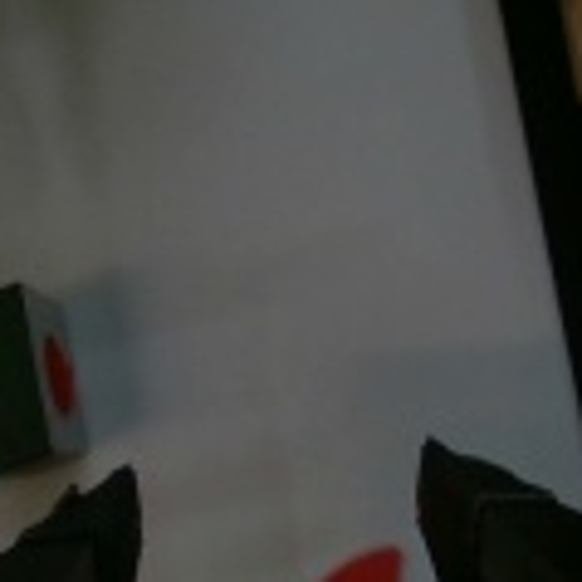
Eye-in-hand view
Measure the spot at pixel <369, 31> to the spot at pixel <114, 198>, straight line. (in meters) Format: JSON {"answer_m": 0.088}
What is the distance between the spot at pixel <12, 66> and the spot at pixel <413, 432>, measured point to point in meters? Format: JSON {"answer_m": 0.153}
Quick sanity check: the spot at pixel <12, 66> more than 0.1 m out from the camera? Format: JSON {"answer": true}
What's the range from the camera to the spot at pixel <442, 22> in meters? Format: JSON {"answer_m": 0.246}
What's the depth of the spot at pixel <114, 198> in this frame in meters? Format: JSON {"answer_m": 0.240}
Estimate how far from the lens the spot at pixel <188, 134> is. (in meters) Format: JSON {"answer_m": 0.242}
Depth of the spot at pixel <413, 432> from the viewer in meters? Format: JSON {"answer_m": 0.229}
